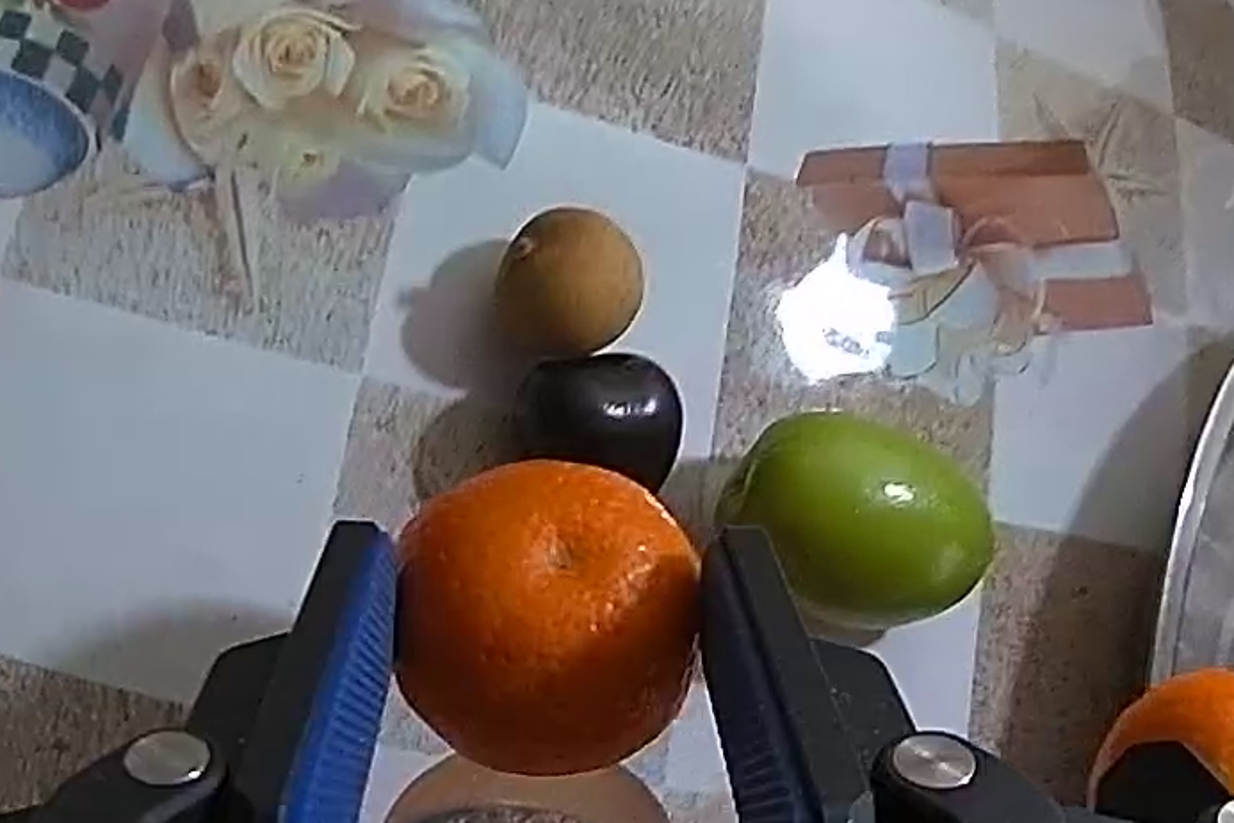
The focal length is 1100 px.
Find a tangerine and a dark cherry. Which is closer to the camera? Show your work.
Tangerine: at (547, 617), depth ≈ 11.4 cm
Dark cherry: at (599, 415), depth ≈ 17.5 cm
Compare the depths: 11.4 < 17.5
Closer: tangerine
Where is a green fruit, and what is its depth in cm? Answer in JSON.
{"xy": [866, 524], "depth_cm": 17.3}
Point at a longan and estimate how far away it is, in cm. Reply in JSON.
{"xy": [567, 277], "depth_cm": 18.2}
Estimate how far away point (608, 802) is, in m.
0.18
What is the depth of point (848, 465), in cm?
17.5
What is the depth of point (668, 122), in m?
0.22
